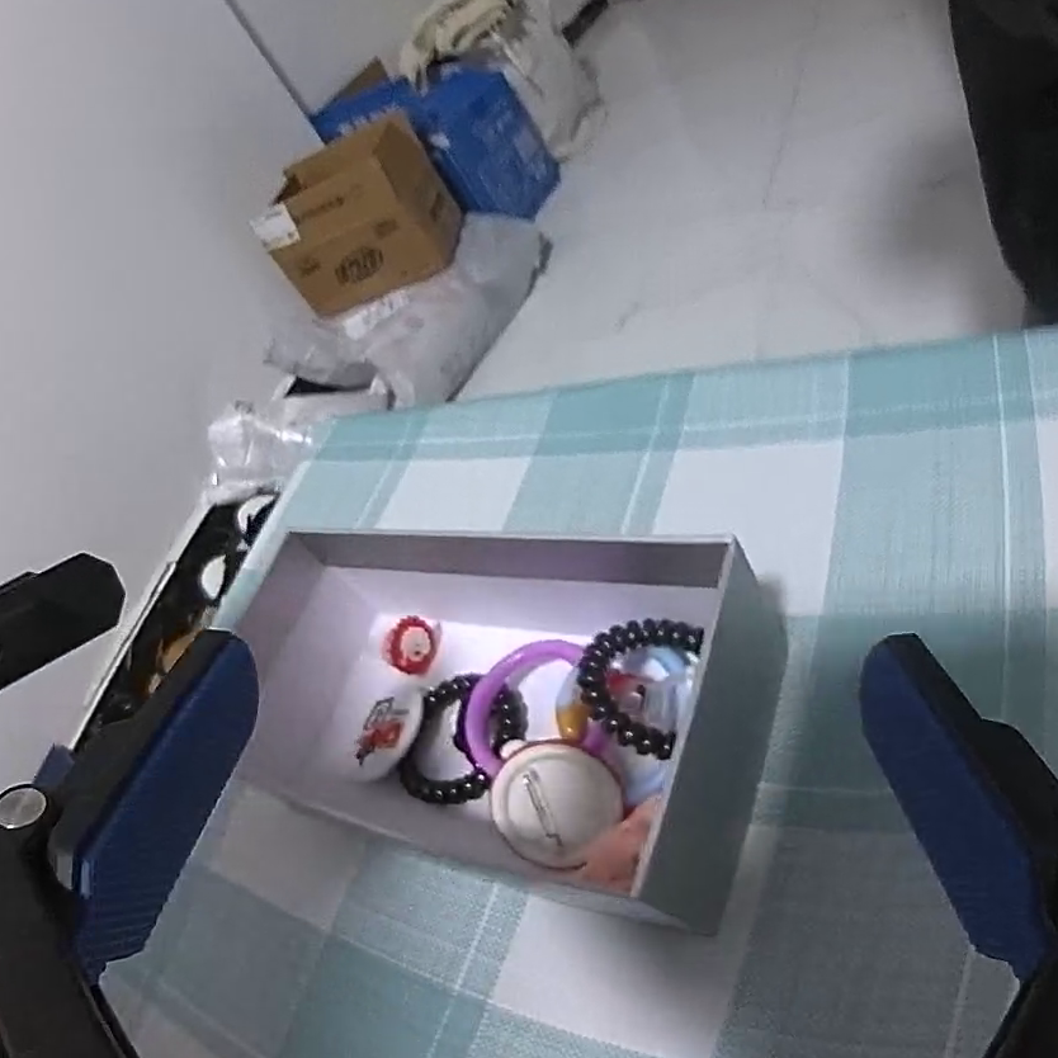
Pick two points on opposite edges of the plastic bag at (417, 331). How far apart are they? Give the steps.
Physical size ≈ 40.4 cm
Endpoints: (328, 384), (541, 260)
Size in the image = √((541 − 328)² + (384 − 260)²) = 246 px
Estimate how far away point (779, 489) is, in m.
0.281
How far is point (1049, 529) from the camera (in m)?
0.214
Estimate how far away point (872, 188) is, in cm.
108.9
